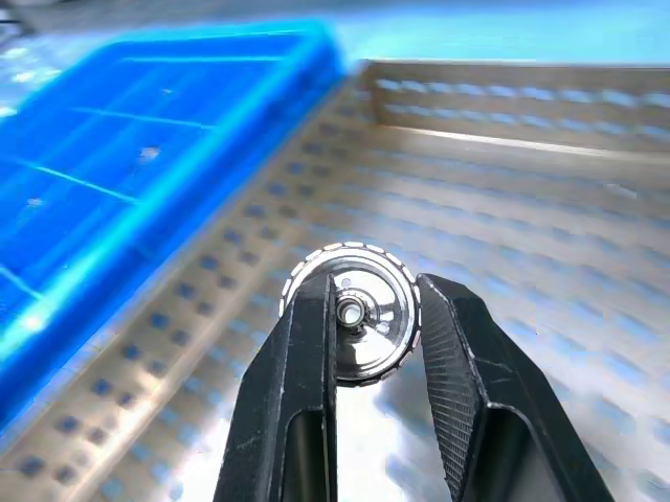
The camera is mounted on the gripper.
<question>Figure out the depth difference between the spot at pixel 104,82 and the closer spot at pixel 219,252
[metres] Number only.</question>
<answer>0.146</answer>
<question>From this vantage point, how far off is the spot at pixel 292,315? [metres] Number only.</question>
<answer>0.075</answer>
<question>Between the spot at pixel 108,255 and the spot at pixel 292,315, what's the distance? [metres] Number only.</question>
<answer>0.103</answer>
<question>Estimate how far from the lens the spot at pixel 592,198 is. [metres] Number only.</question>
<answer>0.169</answer>
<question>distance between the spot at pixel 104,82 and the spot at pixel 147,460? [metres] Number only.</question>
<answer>0.288</answer>
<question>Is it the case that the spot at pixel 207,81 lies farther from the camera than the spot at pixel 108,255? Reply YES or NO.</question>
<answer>YES</answer>
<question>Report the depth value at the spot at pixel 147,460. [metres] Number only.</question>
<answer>0.156</answer>
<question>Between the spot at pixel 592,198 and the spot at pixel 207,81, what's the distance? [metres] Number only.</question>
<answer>0.235</answer>
